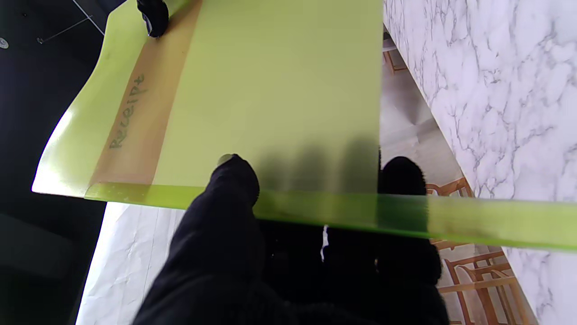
The camera's distance to the surface at (21,309) comes out to 199.3 cm.
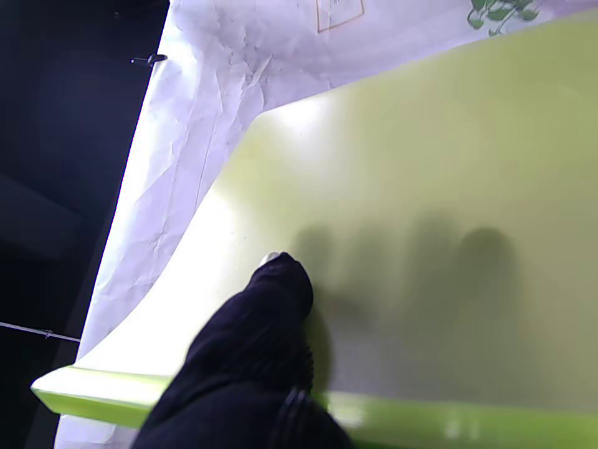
The camera's distance to the surface at (109,67) comes out to 293.8 cm.
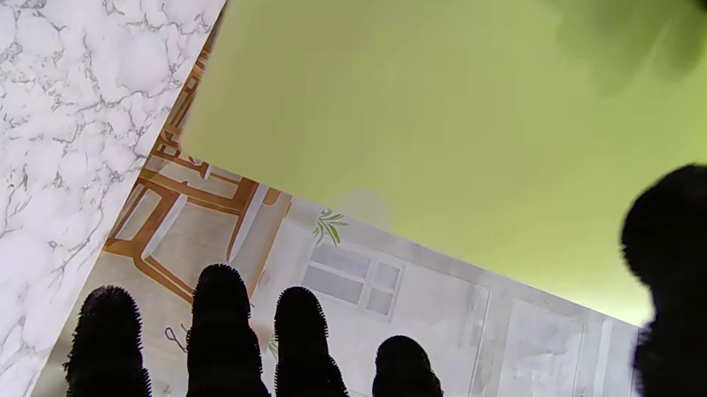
The camera's distance to the surface at (656,155) comes out to 24.2 cm.
